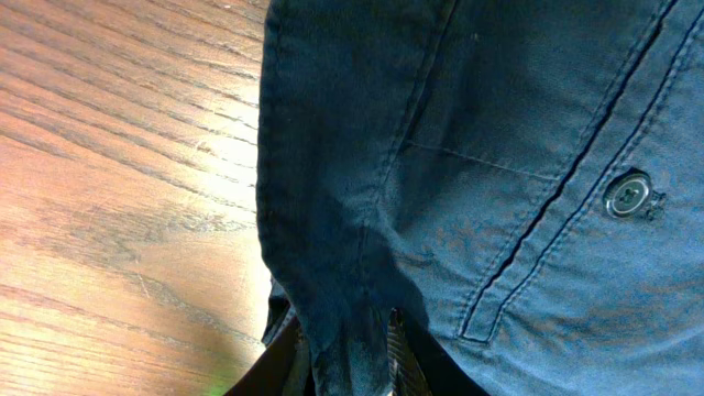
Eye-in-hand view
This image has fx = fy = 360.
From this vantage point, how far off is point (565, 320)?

16.7 cm

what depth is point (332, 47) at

10.9 cm

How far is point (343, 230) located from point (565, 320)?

11.7 cm

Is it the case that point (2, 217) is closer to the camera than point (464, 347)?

Yes

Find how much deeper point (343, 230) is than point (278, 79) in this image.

2.5 cm

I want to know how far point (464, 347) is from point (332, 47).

14.2 cm

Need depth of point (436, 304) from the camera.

15.5 cm

